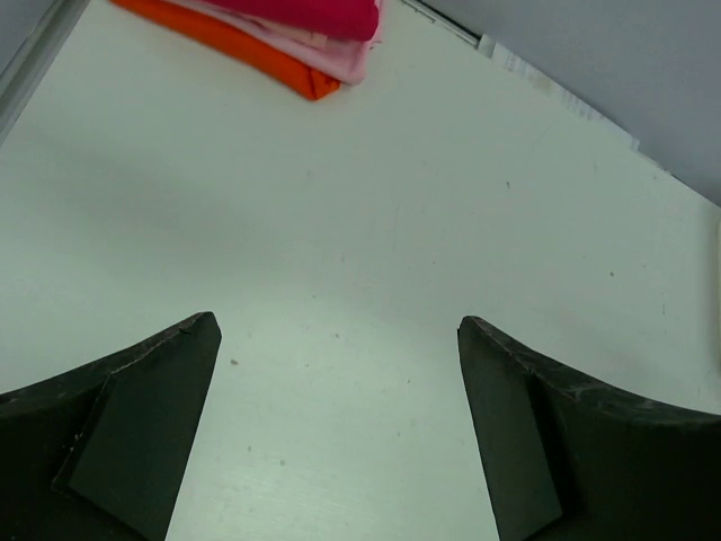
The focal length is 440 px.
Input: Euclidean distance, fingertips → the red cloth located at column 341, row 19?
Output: About 0.402 metres from the red cloth located at column 341, row 19.
